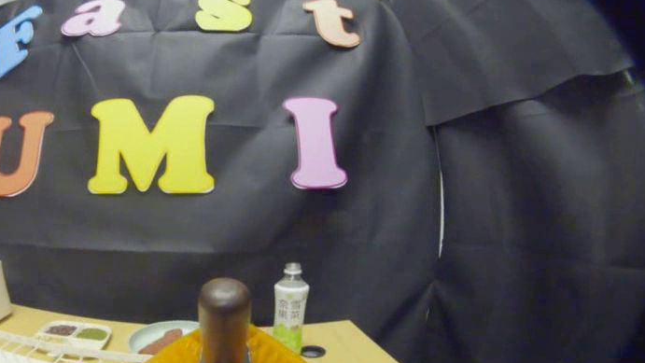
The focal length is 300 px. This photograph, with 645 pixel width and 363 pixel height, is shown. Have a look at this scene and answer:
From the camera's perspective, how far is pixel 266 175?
2.521 ft

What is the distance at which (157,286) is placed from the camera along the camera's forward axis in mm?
618

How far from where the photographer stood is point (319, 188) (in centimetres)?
81.6

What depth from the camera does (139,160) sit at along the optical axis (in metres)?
0.66

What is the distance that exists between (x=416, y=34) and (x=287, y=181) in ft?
2.76

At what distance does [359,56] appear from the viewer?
0.94 meters

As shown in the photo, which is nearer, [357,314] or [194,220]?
[194,220]

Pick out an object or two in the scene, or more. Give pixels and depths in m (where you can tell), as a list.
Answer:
- small divided dish [75, 332]: 0.373 m
- green-labelled bottle [290, 309]: 0.452 m
- spoon [224, 323]

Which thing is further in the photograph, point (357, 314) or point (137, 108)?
point (357, 314)

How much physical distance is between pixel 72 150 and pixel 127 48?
396mm

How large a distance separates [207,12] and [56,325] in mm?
1119

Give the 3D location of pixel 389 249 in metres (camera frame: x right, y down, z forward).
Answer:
(0.208, 0.219, 0.857)

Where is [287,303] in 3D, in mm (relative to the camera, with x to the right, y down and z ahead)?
(-48, 227, 453)

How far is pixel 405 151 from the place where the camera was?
3.006 ft

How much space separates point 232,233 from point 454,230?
2.154ft

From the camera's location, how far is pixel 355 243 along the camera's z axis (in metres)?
0.83

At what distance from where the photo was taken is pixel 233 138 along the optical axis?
2.493ft

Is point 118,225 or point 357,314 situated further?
point 357,314
